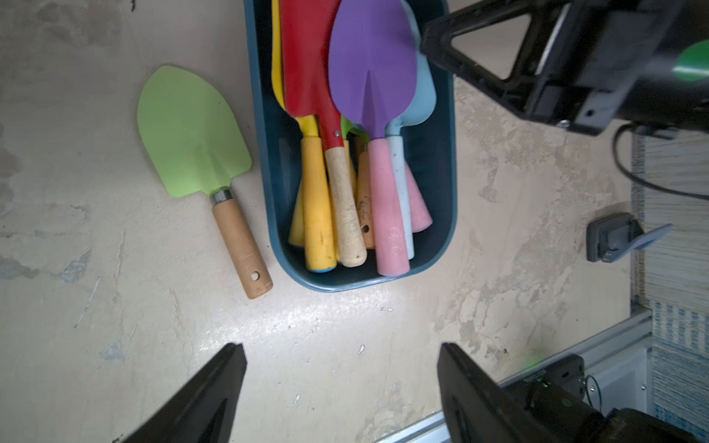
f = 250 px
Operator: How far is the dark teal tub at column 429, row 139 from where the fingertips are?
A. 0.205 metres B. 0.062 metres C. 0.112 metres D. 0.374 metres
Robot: A.
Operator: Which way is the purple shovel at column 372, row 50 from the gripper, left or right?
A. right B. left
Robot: A.
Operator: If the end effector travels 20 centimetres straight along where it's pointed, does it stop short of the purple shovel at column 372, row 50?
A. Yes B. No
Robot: B.
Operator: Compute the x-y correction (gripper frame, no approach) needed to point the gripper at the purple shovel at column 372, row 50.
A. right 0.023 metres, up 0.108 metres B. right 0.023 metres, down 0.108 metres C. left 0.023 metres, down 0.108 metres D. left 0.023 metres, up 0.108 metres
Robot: A.
